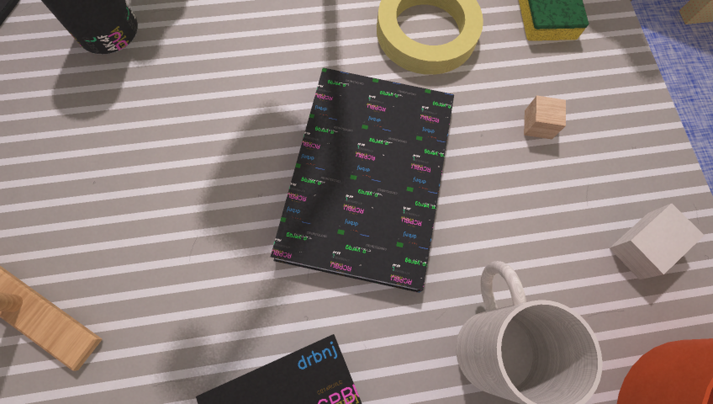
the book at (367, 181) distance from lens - 41.5 cm
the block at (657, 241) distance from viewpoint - 39.4 cm
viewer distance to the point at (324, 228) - 39.9 cm
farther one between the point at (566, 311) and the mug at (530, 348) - the mug at (530, 348)
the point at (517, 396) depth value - 28.3 cm
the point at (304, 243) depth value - 39.4 cm
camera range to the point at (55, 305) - 38.4 cm
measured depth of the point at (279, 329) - 39.0 cm
